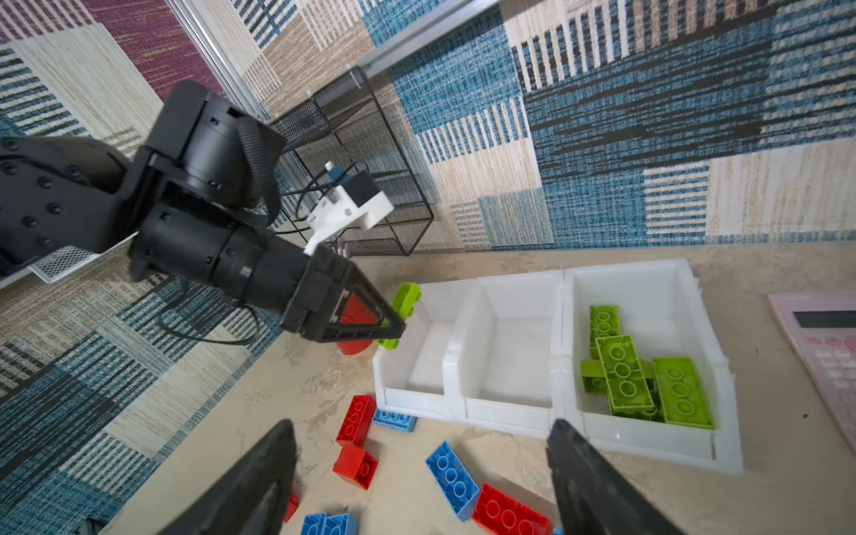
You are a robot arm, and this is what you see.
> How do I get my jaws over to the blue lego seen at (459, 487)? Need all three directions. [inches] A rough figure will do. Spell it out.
two inches right, ten inches down, five inches forward
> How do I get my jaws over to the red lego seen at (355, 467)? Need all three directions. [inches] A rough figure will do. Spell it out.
three inches left, eleven inches down, six inches forward
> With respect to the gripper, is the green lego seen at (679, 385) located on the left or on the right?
right
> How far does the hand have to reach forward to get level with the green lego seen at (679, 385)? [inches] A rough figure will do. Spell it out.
five inches
